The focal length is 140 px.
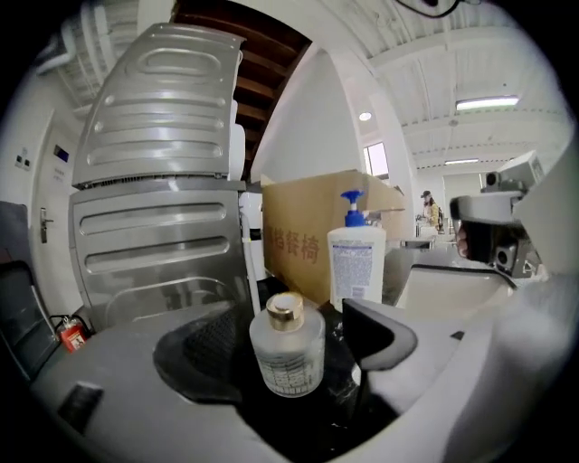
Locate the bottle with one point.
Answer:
[288, 347]

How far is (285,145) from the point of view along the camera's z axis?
138.2cm

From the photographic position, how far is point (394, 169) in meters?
1.257

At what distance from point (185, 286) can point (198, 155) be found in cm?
36.4

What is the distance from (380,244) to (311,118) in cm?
138.5

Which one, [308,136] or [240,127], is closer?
[240,127]

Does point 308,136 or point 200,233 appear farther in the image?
point 308,136

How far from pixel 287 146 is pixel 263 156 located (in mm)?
538

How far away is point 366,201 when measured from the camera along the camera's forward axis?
1.061ft

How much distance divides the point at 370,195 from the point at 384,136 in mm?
1688

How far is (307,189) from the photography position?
0.431 metres

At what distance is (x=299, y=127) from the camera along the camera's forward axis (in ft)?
3.850

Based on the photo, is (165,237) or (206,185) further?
(206,185)

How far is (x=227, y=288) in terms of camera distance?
37.6cm

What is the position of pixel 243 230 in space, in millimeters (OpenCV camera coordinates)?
(-154, -5, 439)

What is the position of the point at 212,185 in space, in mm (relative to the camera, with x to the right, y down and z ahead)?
(-219, -129, 341)

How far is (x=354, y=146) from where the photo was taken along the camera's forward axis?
0.823m

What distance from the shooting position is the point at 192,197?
1.018 ft
